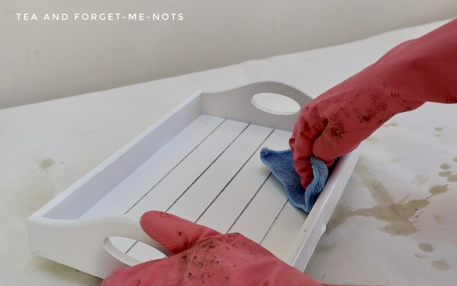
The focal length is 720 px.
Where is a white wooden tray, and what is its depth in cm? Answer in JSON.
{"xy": [189, 186], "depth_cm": 87.2}
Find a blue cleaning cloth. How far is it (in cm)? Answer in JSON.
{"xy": [292, 178], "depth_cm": 86.6}
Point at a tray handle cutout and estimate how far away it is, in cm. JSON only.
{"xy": [133, 234], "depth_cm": 70.2}
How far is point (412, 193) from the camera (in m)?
0.890
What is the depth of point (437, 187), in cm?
89.8
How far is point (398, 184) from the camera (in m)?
0.907
